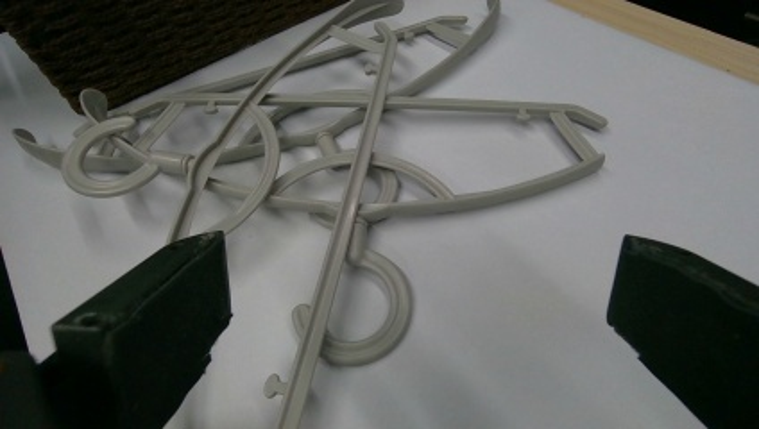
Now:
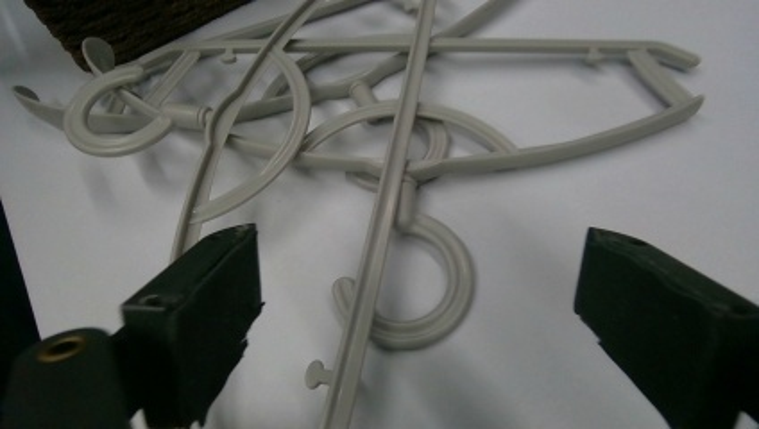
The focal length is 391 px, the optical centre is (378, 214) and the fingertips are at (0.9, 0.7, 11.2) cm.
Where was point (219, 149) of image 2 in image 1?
[199, 190]
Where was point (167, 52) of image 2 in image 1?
[155, 103]
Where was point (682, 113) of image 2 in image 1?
[590, 167]
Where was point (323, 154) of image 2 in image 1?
[289, 197]
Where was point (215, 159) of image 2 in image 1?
[196, 200]
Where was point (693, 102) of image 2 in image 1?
[598, 158]
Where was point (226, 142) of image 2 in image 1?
[206, 184]
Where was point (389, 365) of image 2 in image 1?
[335, 379]
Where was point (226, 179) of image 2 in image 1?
[205, 218]
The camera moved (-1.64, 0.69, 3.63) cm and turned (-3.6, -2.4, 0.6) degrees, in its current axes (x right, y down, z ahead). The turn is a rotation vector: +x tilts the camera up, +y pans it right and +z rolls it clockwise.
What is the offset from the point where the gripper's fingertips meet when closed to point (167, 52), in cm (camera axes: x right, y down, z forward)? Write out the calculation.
Match in image 1: (155, 103)
Lens distortion: small
Without the rotation = (155, 103) rotated by (3.6, 2.4, -0.6) degrees = (171, 81)
Parallax in y = 81 − 52 = 29 px
Pixels from centre = 81 − 214 = -133 px
Depth = (focal length × move down − pixels from centre × move ahead) / parallax = (391 × 0.69 − (-133) × 3.63) / 29 = (269.79 − (-482.79)) / 29 = 752.58 / 29 = 26.0 cm
Right of the camera ≈ -14.2 cm
Down from the camera ≈ -10.9 cm
From the fingertips = (right, down, depth) − fingertips = (-14.2, -10.9, 26.0) − (0.9, 0.7, 11.2) = (-15.1, -11.6, 14.8) cm
Between the fingers? no
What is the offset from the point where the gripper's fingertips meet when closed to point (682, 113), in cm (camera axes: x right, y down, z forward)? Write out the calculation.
Match in image 1: (590, 167)
Lens distortion: small
Without the rotation = (590, 167) rotated by (3.6, 2.4, -0.6) degrees = (613, 138)
Parallax in x = 613 − 682 = -69 px
Pixels from centre = 613 − 378 = 235 px
Depth = (focal length × move right − pixels from centre × move ahead) / parallax = (391 × (-1.64) − 235 × 3.63) / (-69) = (-641.24 − 853.05) / (-69) = -1494.29 / (-69) = 21.7 cm
Right of the camera ≈ 17.1 cm
Down from the camera ≈ -5.6 cm
From the fingertips = (right, down, depth) − fingertips = (17.1, -5.6, 21.7) − (0.9, 0.7, 11.2) = (16.2, -6.3, 10.5) cm
Between the fingers? no
